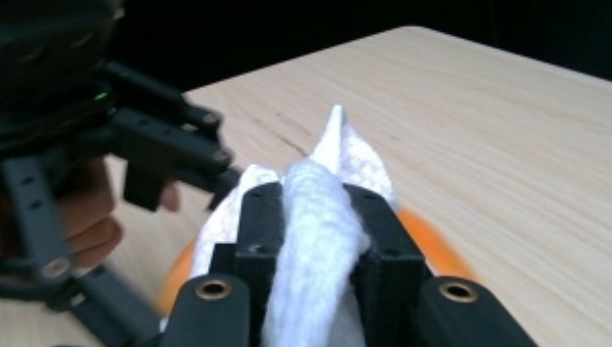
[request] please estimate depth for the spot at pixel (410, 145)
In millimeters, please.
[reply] 401
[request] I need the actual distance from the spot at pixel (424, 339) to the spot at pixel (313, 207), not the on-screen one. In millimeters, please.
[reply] 31
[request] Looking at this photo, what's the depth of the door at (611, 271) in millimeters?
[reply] not in view
